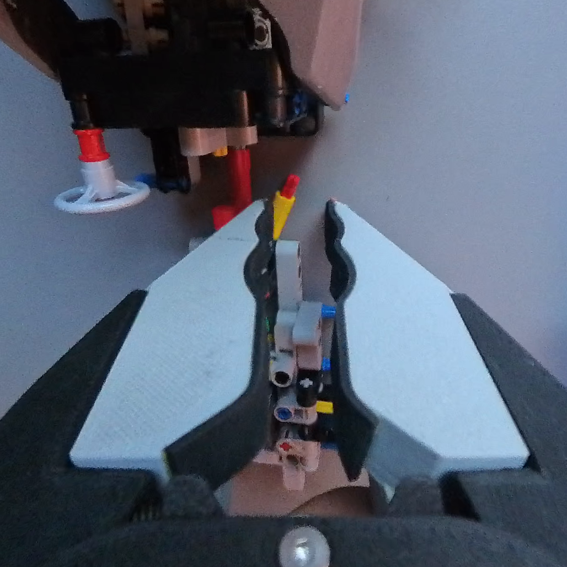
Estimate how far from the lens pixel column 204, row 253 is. 4.2 in
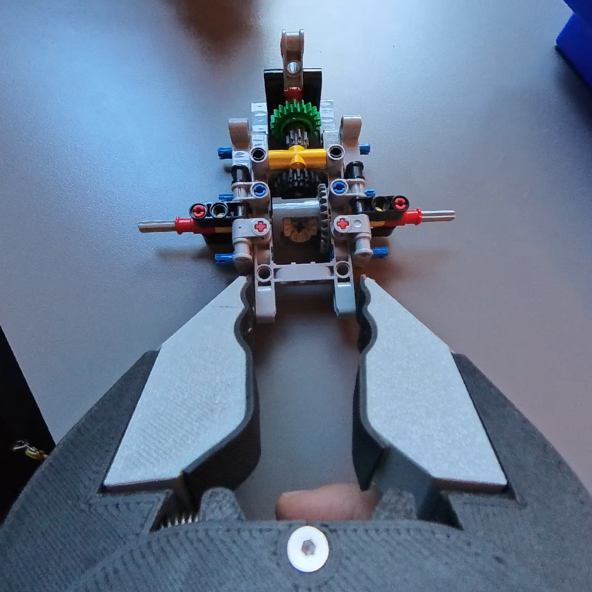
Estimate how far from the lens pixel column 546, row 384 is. 5.8 in
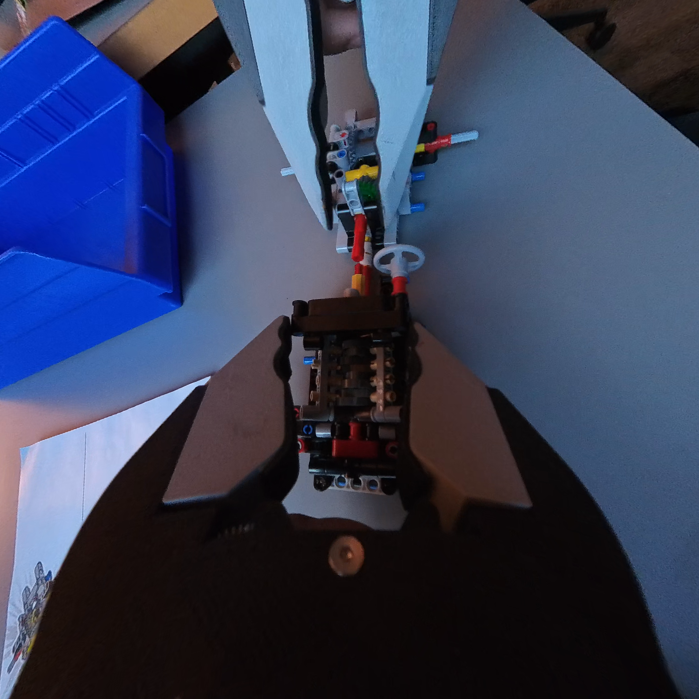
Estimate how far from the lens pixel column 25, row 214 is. 12.9 in
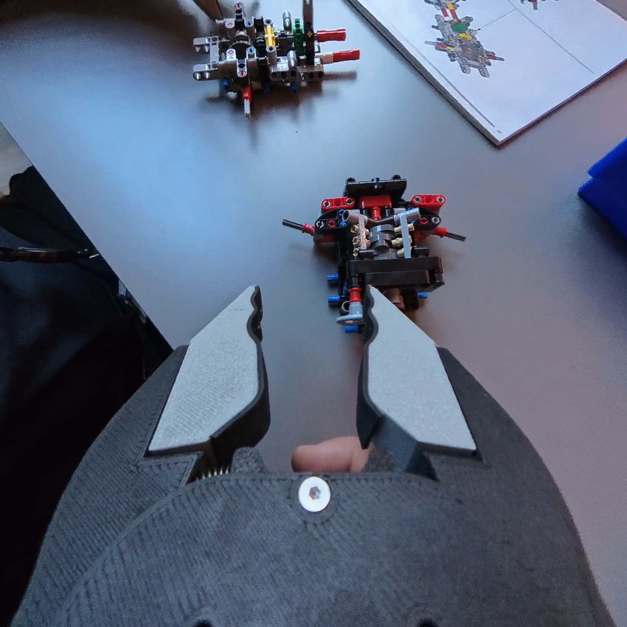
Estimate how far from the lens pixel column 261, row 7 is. 10.2 in
